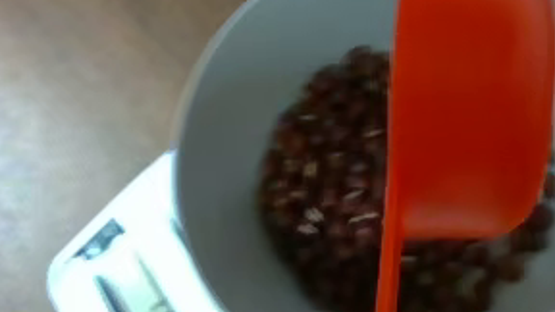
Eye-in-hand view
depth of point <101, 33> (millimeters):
319
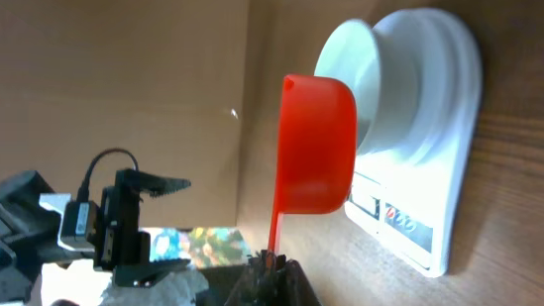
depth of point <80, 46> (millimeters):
946
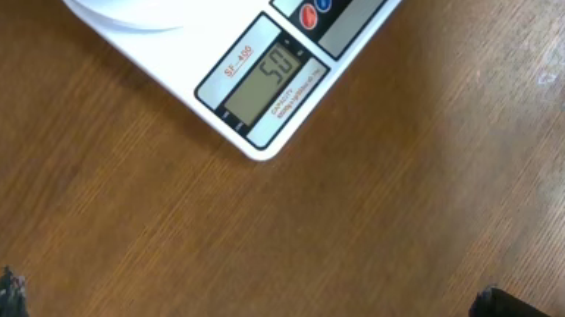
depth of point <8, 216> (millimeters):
288
